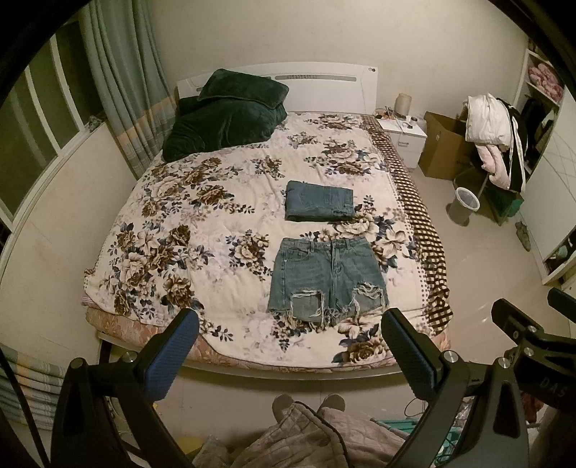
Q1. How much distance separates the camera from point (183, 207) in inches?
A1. 44.2

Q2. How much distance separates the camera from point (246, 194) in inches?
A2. 45.2

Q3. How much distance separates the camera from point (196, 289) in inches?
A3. 33.6

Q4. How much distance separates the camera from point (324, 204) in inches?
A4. 40.6

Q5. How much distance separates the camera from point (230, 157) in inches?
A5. 54.0

